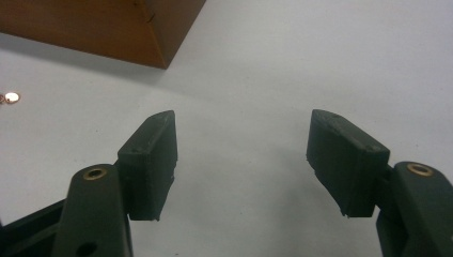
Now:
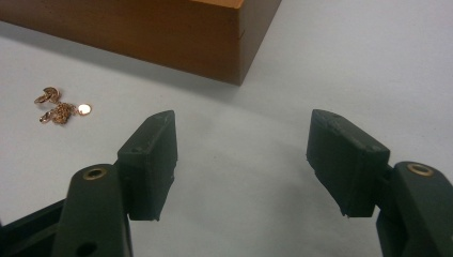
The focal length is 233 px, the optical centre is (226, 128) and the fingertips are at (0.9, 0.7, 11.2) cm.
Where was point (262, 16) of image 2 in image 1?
[182, 3]
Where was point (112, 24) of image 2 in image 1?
[34, 12]
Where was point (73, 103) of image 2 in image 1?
[1, 92]
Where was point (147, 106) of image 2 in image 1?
[78, 92]
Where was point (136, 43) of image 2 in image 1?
[62, 32]
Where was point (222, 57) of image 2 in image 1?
[141, 41]
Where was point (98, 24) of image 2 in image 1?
[21, 13]
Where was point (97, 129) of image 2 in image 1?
[26, 116]
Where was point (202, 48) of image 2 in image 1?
[121, 34]
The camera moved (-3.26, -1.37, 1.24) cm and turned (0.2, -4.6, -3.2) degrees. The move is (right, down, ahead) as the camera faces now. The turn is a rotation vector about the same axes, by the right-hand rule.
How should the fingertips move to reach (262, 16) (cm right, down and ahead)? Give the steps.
Match in image 1: (182, 3)
Lens distortion: small
Corrected for the turn = (182, 3) rotated by (-0.2, 4.6, 3.2) degrees = (208, 4)
Shift in x = 208 − 262 = -54 px
Pixels from centre = 208 − 226 = -18 px
Depth = (focal length × move right − pixels from centre × move ahead) ÷ shift = (233 × (-3.26) − (-18) × 1.24) ÷ (-54) = (-759.58 − (-22.32)) ÷ (-54) = -737.26 ÷ (-54) = 13.7 cm
Right of the camera = (x − centre x) × depth ÷ focal length = (262 − 226) × 13.7 ÷ 233 = 2.1 cm
Down from the camera = (y − centre y) × depth ÷ focal length = (16 − 128) × 13.7 ÷ 233 = -6.6 cm
From the fingertips = (right, down, depth) − fingertips = (2.1, -6.6, 13.7) − (0.9, 0.7, 11.2) = (1.2, -7.3, 2.5) cm
Between the fingers? no
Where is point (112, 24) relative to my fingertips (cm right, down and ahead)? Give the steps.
Match in image 1: (34, 12)
Lens distortion: small
Corrected for the turn = (34, 12) rotated by (-0.2, 4.6, 3.2) degrees = (70, 10)
Shift in x = 70 − 112 = -42 px
Pixels from centre = 70 − 226 = -156 px
Depth = (focal length × move right − pixels from centre × move ahead) ÷ shift = (233 × (-3.26) − (-156) × 1.24) ÷ (-42) = (-759.58 − (-193.44)) ÷ (-42) = -566.14 ÷ (-42) = 13.5 cm
Right of the camera = (x − centre x) × depth ÷ focal length = (112 − 226) × 13.5 ÷ 233 = -6.6 cm
Down from the camera = (y − centre y) × depth ÷ focal length = (24 − 128) × 13.5 ÷ 233 = -6.0 cm
From the fingertips = (right, down, depth) − fingertips = (-6.6, -6.0, 13.5) − (0.9, 0.7, 11.2) = (-7.5, -6.7, 2.3) cm
Between the fingers? no
